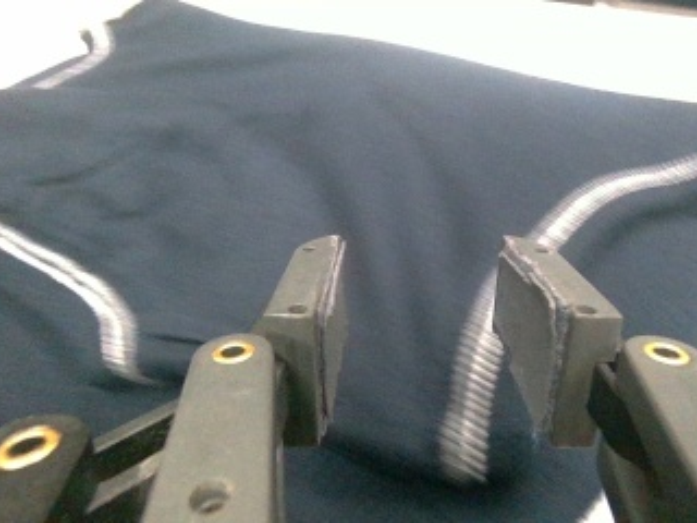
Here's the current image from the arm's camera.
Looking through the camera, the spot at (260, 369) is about 0.068 metres away.
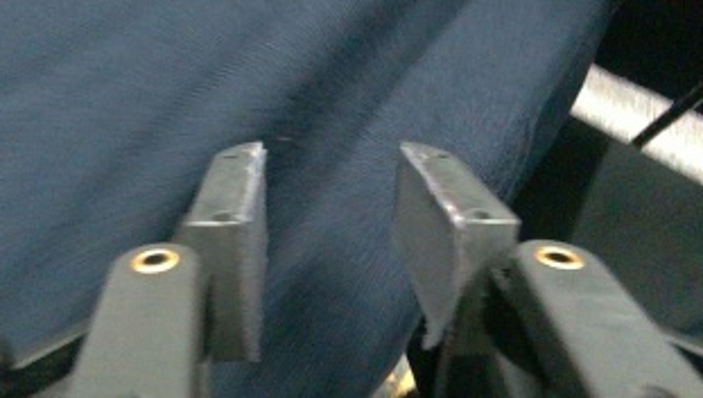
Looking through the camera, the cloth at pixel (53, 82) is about 0.144 metres away.
